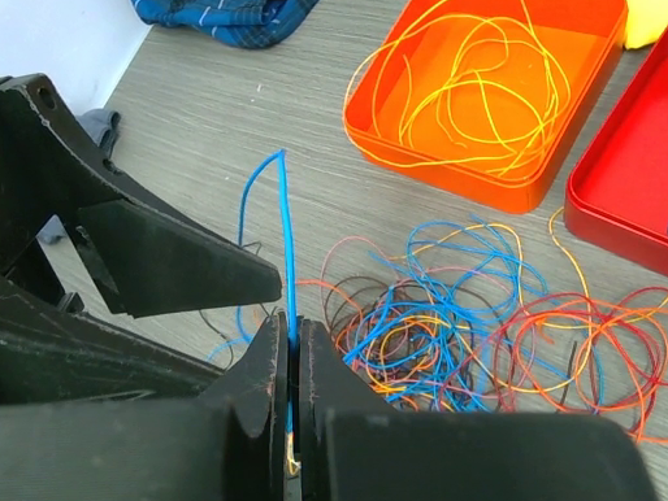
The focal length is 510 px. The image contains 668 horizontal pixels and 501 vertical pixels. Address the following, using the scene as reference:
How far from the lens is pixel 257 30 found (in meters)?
0.604

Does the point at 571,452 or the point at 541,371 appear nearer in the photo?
the point at 571,452

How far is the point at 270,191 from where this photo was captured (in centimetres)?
54.4

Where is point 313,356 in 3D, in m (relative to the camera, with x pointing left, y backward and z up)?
(0.004, -0.108, -0.023)

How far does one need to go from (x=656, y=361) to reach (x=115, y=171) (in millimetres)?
375

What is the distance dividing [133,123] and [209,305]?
21.22 inches

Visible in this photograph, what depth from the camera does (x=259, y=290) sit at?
8.09 inches

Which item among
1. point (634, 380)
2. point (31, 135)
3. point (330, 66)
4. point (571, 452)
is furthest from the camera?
point (330, 66)

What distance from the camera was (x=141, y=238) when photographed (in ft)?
0.632

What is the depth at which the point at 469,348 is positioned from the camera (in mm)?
411

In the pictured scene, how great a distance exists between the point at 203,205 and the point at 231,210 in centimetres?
4.1

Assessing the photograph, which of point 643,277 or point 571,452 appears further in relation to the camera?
point 643,277

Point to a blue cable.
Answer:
[286,230]

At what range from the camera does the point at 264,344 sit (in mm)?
116

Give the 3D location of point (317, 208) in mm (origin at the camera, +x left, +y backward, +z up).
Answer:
(17, -516, 42)

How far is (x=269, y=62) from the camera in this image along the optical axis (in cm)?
61.2

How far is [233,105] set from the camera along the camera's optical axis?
609 millimetres

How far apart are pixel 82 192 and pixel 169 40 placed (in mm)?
596
